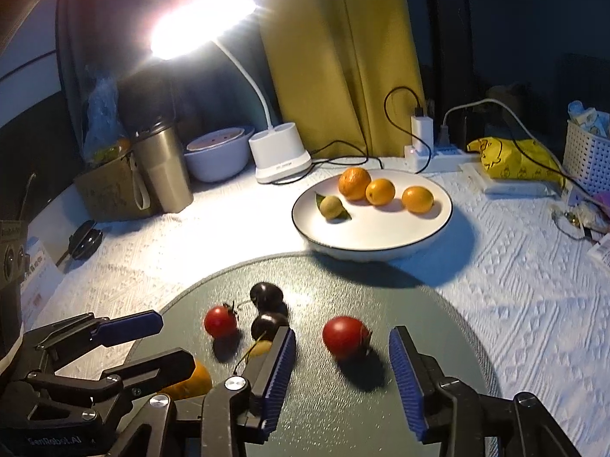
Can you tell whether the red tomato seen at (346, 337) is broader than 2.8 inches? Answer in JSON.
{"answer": false}
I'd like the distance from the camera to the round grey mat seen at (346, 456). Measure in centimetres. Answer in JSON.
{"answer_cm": 12.7}
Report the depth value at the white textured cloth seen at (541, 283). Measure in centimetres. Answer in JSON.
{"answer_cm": 20.2}
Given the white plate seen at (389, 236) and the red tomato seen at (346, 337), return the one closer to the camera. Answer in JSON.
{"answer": "red tomato"}
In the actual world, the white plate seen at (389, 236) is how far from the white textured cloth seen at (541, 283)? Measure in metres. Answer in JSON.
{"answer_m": 0.164}
